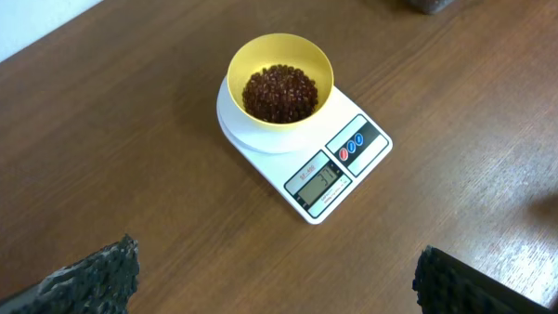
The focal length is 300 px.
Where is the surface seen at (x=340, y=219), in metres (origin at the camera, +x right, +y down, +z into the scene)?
(0.076, 0.077, 0.372)

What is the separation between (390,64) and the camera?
44.7 cm

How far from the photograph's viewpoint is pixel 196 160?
0.40 m

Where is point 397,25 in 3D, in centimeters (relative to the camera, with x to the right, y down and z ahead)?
(18.8, -20.8, 47.1)

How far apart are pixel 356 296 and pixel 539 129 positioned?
0.35m

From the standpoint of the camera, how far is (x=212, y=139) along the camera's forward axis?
407 mm

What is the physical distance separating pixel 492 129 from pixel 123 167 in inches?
19.81

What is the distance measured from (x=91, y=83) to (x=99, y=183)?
15.6cm

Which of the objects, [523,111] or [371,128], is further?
[523,111]

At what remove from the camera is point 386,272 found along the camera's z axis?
0.35 meters

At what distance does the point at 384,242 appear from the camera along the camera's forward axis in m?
0.36

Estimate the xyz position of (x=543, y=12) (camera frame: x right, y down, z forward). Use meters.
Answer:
(0.433, -0.236, 0.482)

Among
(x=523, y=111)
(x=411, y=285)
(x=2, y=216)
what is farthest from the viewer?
(x=523, y=111)

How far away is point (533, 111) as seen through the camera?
42.2 centimetres

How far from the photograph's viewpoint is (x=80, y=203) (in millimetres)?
379

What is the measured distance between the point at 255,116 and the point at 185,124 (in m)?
0.11

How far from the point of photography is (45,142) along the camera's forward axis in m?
0.41

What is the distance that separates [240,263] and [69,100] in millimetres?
333

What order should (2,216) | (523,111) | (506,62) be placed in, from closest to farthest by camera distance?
(2,216), (523,111), (506,62)

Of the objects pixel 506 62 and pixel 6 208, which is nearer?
pixel 6 208

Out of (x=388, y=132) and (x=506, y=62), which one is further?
(x=506, y=62)

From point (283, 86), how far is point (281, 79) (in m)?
0.01

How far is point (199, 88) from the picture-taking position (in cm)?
43.4
